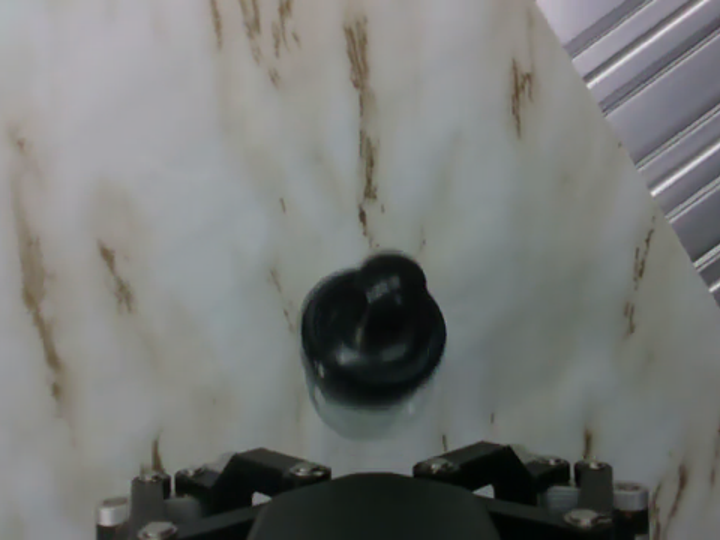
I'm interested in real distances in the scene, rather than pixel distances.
Going straight from pixel (606, 413) to pixel (465, 153) covers 0.21m.
The depth of pixel (407, 219) is 0.43m.
The z-distance from the camera to pixel (465, 153) is 0.42m.
